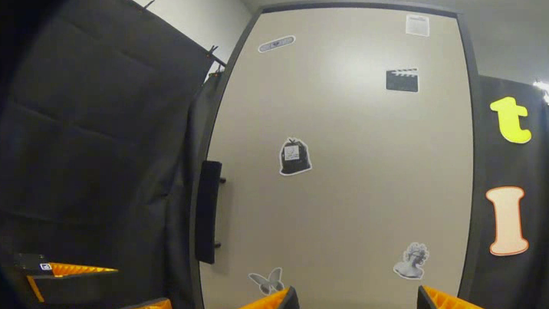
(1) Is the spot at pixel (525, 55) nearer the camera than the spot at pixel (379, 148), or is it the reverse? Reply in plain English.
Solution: The spot at pixel (379, 148) sits closer.
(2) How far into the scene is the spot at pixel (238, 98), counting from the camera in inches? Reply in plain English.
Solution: Its depth is about 13.6 inches.
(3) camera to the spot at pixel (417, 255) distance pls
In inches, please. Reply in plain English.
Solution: Roughly 8.3 inches.
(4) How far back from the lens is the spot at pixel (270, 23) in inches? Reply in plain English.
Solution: Close to 14.6 inches.
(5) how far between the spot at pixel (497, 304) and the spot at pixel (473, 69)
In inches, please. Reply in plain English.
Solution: 40.7 inches or so.
